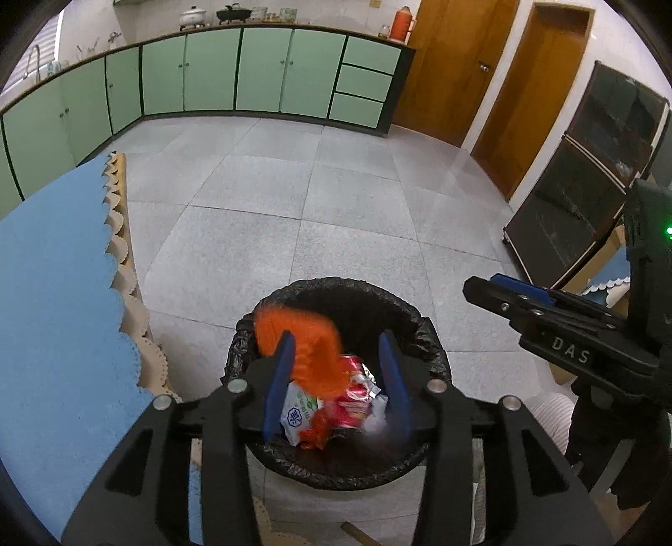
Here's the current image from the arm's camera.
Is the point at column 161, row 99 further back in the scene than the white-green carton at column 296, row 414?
yes
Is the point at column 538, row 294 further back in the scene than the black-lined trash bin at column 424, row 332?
no
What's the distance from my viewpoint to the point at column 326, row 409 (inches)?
16.0
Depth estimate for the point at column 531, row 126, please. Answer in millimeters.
1360
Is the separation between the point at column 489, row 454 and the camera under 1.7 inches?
no
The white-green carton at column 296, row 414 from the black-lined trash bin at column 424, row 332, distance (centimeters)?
26.6
